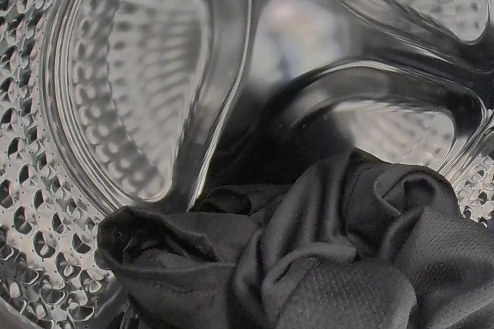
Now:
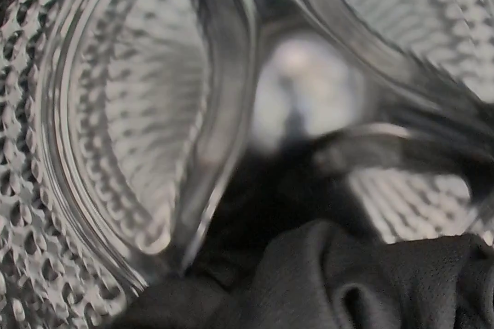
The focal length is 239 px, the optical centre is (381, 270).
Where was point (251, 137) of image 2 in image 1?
[247, 83]
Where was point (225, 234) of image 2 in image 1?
[223, 174]
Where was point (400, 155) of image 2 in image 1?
[387, 90]
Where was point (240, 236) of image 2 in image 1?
[242, 176]
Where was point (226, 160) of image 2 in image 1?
[225, 104]
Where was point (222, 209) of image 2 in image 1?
[220, 152]
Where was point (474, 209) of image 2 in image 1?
[460, 143]
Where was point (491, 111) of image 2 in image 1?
[471, 51]
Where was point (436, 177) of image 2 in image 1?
[422, 115]
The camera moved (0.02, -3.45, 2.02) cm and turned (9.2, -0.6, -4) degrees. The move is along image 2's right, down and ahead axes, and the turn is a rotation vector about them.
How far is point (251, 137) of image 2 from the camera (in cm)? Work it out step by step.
Match in image 1: (247, 83)
Lens distortion: too large to triangulate
Depth ≈ 14.3 cm
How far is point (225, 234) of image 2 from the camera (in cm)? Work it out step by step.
Match in image 1: (223, 174)
Lens distortion: too large to triangulate
Depth ≈ 17.9 cm
